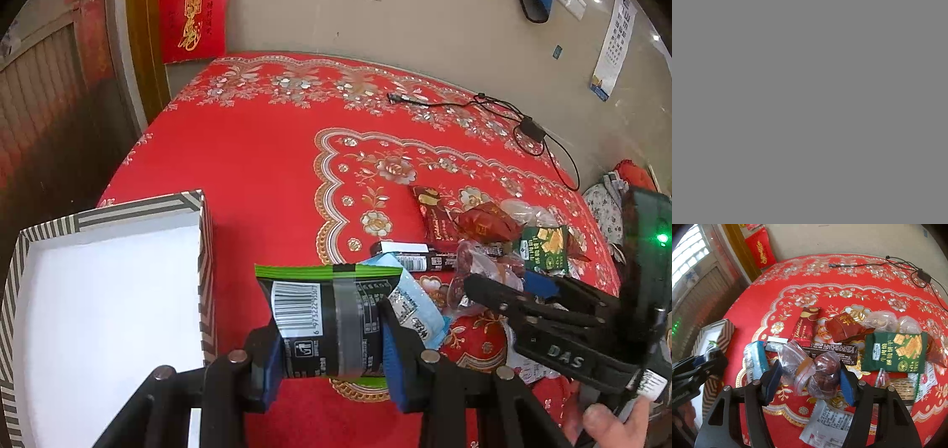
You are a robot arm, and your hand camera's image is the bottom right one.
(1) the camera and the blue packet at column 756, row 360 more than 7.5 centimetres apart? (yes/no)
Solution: yes
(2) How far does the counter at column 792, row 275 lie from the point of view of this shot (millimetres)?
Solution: 300 millimetres
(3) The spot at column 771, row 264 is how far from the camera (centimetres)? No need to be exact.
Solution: 48 centimetres
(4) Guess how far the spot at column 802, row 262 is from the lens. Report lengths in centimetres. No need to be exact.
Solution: 36 centimetres
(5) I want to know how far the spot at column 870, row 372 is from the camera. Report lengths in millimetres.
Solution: 115 millimetres
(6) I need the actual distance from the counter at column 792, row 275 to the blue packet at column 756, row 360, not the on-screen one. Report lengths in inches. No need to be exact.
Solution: 11 inches
